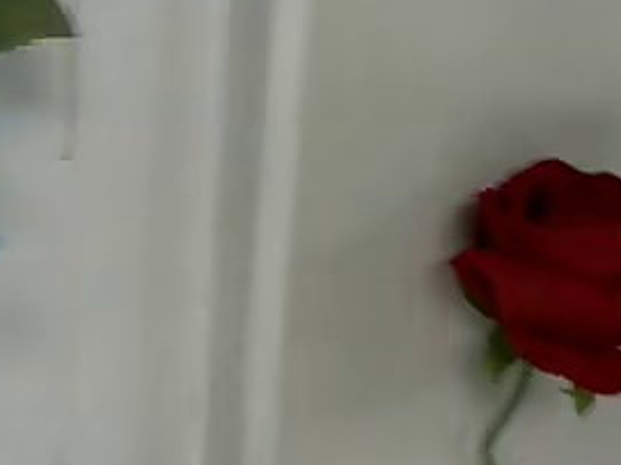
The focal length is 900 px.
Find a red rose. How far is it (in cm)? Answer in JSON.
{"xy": [567, 273], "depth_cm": 32.6}
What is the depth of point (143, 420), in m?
0.323
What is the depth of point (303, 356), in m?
0.349
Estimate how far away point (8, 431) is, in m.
0.306
